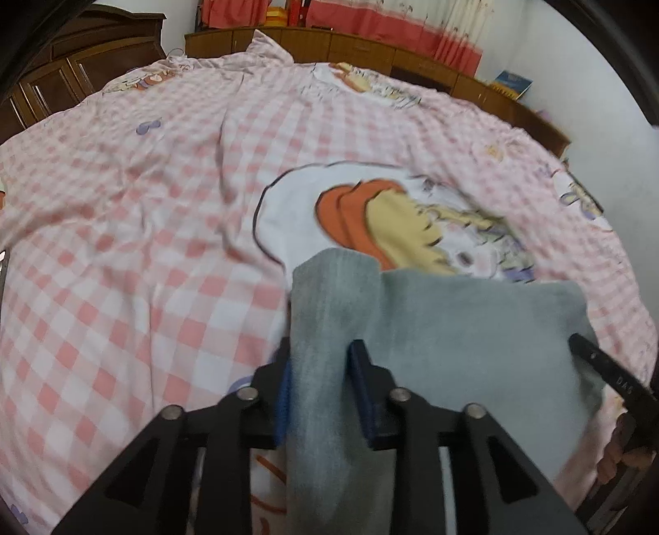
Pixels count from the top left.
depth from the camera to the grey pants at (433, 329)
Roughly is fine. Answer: 14cm
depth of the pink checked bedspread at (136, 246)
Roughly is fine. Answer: 16cm
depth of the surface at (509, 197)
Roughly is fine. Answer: 32cm
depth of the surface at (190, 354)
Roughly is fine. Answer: 12cm
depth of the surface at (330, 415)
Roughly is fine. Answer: 10cm
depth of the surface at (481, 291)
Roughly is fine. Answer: 16cm
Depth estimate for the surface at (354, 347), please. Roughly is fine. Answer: 11cm
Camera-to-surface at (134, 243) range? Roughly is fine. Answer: 17cm
